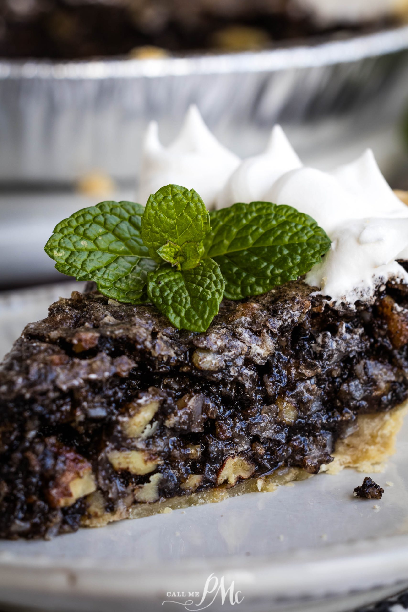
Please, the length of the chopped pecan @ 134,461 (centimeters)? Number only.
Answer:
1.1
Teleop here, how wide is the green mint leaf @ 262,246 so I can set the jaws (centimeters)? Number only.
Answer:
2.0
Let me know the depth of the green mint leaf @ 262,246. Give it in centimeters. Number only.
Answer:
22.4
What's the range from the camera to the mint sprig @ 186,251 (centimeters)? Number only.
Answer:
22.1
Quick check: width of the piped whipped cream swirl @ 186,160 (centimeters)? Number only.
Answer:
2.5
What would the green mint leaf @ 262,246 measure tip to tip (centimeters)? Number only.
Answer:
2.8
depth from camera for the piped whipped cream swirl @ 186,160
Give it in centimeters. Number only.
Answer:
25.0
